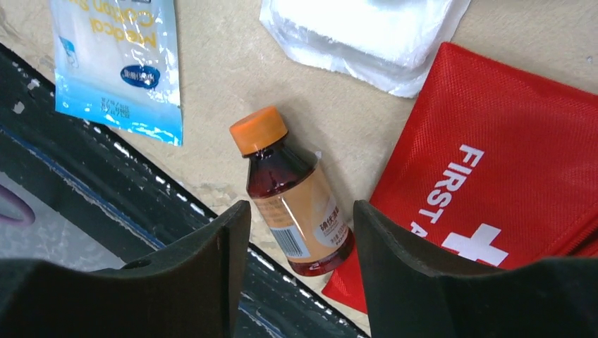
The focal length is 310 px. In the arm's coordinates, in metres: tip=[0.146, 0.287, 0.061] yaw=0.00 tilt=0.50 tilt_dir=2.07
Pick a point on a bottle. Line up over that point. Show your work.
Bottle: at (289, 193)
Where the gripper would land: (309, 188)
Offset right in the image ≈ -0.010 m
Offset up in the image ≈ 0.000 m
Image right, in the arm's axes = (cos(yaw), sin(yaw)) = (cos(0.00), sin(0.00)) = (1.000, 0.000)
Image up, in the arm's axes = (-sin(yaw), cos(yaw)) = (0.000, 1.000)
Move = offset right × image right + offset up × image up = -0.010 × (1.000, 0.000) + 0.000 × (0.000, 1.000) = (-0.010, 0.000) m
Goal = tip + move = (0.146, 0.287) + (-0.010, 0.000) = (0.136, 0.287) m
Distance to move = √((-0.010)² + 0.000²) = 0.010 m
Lined up already (within 0.02 m)? 0.010 < 0.02, so yes
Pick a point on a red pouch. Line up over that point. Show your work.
Red pouch: at (486, 186)
Where the gripper would land: (309, 188)
Offset right in the image ≈ 0.091 m
Offset up in the image ≈ 0.003 m
Image right, in the arm's axes = (cos(yaw), sin(yaw)) = (cos(0.00), sin(0.00)) = (1.000, 0.000)
Image up, in the arm's axes = (-sin(yaw), cos(yaw)) = (0.000, 1.000)
Move = offset right × image right + offset up × image up = 0.091 × (1.000, 0.000) + 0.003 × (0.000, 1.000) = (0.091, 0.003) m
Goal = tip + move = (0.146, 0.287) + (0.091, 0.003) = (0.237, 0.290) m
Distance to move = √(0.091² + 0.003²) = 0.091 m
Lined up already (within 0.02 m)? 0.091 ≥ 0.02, so no
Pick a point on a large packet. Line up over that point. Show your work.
Large packet: at (115, 34)
Where the gripper would land: (309, 188)
Offset right in the image ≈ -0.118 m
Offset up in the image ≈ 0.075 m
Image right, in the arm's axes = (cos(yaw), sin(yaw)) = (cos(0.00), sin(0.00)) = (1.000, 0.000)
Image up, in the arm's axes = (-sin(yaw), cos(yaw)) = (0.000, 1.000)
Move = offset right × image right + offset up × image up = -0.118 × (1.000, 0.000) + 0.075 × (0.000, 1.000) = (-0.118, 0.075) m
Goal = tip + move = (0.146, 0.287) + (-0.118, 0.075) = (0.028, 0.362) m
Distance to move = √((-0.118)² + 0.075²) = 0.140 m
Lined up already (within 0.02 m)? 0.140 ≥ 0.02, so no
